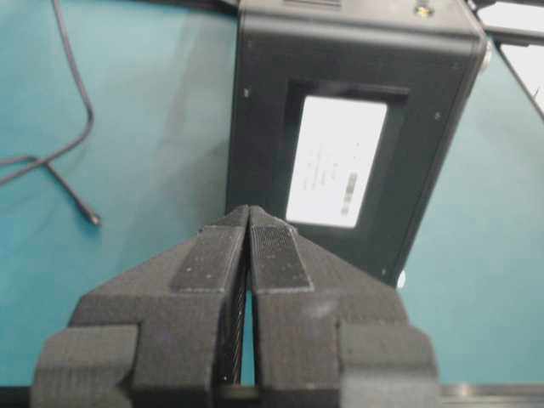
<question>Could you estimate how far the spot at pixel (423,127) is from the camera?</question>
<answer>Approximately 281 mm</answer>
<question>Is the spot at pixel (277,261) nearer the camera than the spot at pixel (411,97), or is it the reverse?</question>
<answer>The spot at pixel (277,261)</answer>
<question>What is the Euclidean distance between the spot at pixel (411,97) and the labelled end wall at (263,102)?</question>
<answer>Approximately 74 mm</answer>
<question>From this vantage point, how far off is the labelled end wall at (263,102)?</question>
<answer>Approximately 277 mm</answer>
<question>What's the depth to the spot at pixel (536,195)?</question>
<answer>Approximately 493 mm</answer>
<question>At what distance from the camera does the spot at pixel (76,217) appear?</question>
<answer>Approximately 423 mm</answer>
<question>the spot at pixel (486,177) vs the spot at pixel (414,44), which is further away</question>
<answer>The spot at pixel (486,177)</answer>
